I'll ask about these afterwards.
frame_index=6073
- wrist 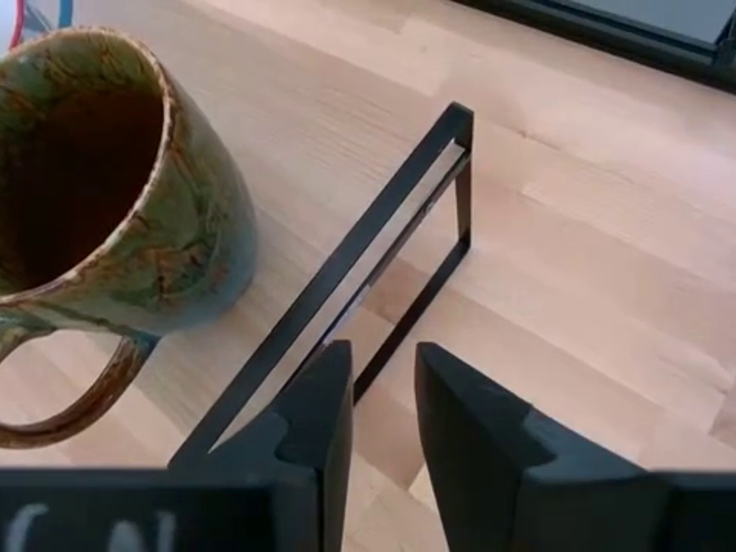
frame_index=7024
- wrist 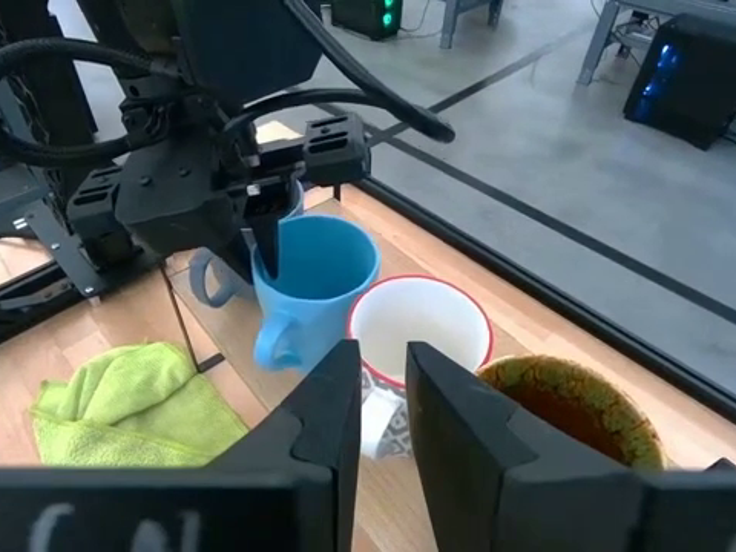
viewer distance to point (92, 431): 45.6 cm
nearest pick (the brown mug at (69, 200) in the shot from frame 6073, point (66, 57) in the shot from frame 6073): point (66, 57) in the shot from frame 6073
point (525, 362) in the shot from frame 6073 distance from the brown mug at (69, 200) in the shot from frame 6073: 29.9 cm
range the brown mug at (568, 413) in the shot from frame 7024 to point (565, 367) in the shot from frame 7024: 2.9 cm
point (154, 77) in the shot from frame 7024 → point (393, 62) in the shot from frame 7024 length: 335.6 cm
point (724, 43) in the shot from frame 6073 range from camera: 38.0 cm
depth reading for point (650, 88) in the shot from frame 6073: 40.7 cm
